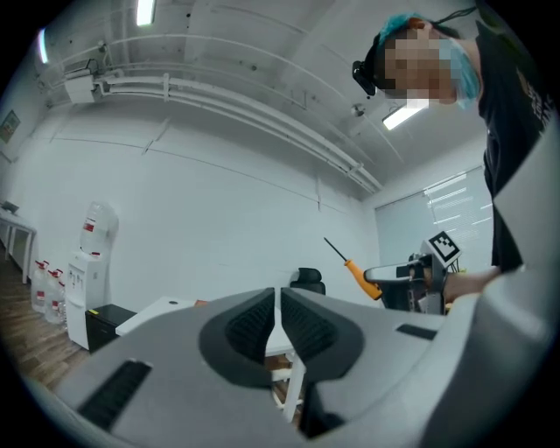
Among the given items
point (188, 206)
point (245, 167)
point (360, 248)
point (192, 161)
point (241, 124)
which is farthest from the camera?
point (360, 248)

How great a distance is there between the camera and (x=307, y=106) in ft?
6.58

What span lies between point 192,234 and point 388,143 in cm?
411.0

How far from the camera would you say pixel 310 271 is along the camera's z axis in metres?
1.52

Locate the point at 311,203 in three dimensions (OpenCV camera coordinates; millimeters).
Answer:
(485, -314, 2030)

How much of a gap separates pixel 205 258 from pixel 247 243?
45.4 cm

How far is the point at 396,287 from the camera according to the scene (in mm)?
178

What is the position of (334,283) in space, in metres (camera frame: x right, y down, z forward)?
(0.828, 0.911, 1.825)

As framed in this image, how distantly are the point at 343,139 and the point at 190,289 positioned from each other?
11.513 ft

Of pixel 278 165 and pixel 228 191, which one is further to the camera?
pixel 278 165

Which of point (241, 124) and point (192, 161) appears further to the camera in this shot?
point (241, 124)

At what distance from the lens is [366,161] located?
274.0 cm

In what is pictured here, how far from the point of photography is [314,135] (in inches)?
62.08

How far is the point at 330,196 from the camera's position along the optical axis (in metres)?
2.33

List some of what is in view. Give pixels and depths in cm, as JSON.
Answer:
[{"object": "screwdriver", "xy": [360, 279], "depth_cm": 22.6}]

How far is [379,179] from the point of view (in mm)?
2549

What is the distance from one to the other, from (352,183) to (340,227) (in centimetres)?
146.5

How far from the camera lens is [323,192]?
2266 mm
